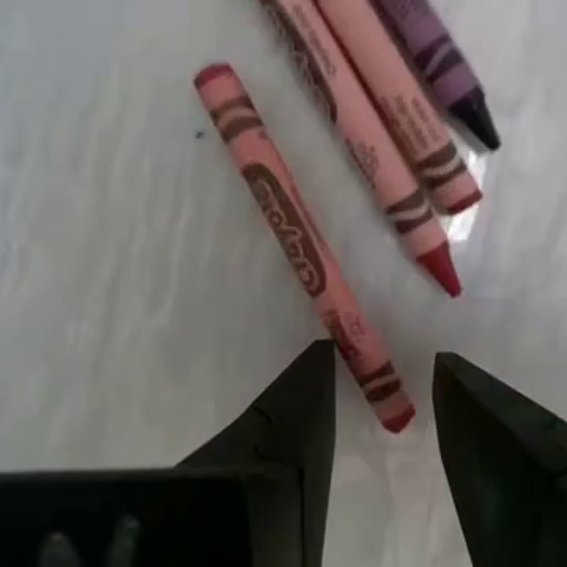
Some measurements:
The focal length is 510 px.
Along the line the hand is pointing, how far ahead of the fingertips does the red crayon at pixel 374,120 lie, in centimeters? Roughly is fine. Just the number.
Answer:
1
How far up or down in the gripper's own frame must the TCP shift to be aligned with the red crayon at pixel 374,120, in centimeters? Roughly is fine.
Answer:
up: 5
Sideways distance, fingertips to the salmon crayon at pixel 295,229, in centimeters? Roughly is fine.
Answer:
left: 2
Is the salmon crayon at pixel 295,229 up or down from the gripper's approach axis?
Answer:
up
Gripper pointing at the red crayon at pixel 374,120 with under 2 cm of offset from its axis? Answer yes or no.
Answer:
no
